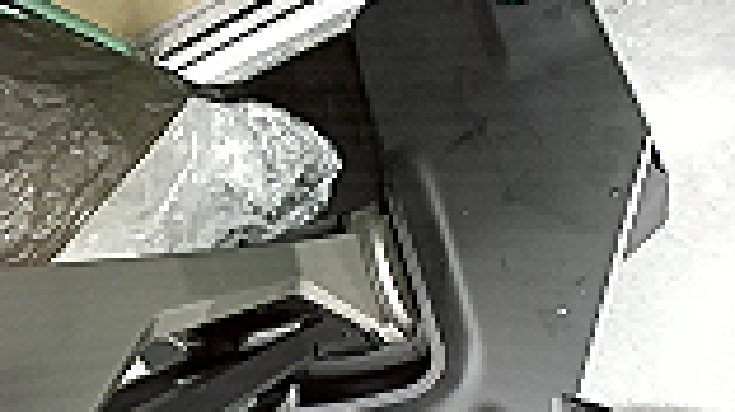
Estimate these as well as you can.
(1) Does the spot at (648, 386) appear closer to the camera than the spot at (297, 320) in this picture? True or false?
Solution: False.
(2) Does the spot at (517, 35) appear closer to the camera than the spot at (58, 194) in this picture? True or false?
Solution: False.
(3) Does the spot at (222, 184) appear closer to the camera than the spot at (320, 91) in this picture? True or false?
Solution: True.
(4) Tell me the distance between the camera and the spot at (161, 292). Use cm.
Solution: 15.5
